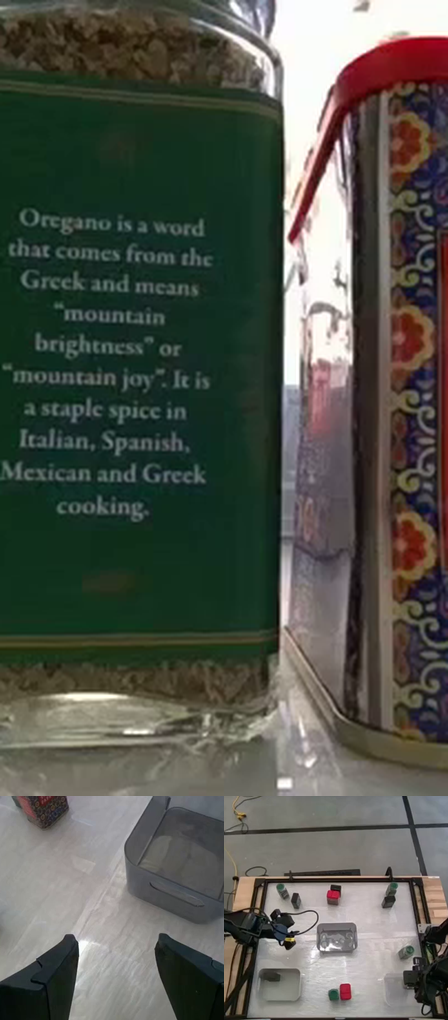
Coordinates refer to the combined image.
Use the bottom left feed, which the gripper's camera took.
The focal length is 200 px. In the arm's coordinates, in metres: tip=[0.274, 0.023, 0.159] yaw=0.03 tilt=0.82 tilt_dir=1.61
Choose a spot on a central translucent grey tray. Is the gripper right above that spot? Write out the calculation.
Central translucent grey tray: pixel (186, 858)
Going straight down, the gripper lands at: (108, 981)
Error right in the image ~ 0.116 m
Error up in the image ~ 0.167 m
Image right, in the arm's axes = (cos(yaw), sin(yaw)) = (cos(0.03), sin(0.03)) = (1.000, 0.030)
Image up, in the arm's axes = (-sin(yaw), cos(yaw)) = (-0.030, 1.000)
Move = error right * image right + error up * image up = 0.116 * (1.000, 0.030) + 0.167 * (-0.030, 1.000) = (0.111, 0.170) m
Target = tip + move = (0.274, 0.023) + (0.111, 0.170) = (0.385, 0.193) m
Length of the move = sqrt(0.111**2 + 0.170**2) = 0.203 m
Lined up (within 0.02 m)? 0.203 >= 0.02, so no
